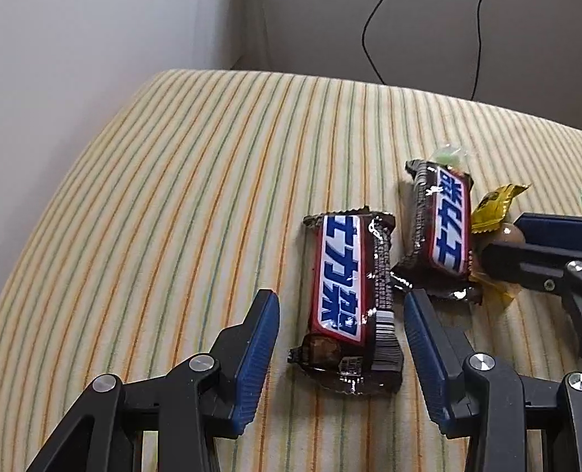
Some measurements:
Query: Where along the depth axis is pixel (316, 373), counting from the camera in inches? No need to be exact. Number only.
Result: 4
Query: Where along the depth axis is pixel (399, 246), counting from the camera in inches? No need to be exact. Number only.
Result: 6
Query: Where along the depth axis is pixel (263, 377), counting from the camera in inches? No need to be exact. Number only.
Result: 4
